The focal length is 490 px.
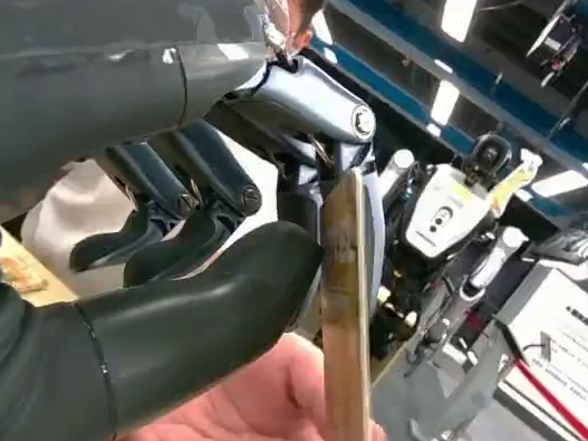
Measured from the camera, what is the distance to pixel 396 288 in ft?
7.229

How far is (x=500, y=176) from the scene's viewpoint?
6.909 ft

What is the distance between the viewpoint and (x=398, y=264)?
217.1 centimetres

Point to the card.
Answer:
(346, 322)

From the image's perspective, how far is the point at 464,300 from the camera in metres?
2.023
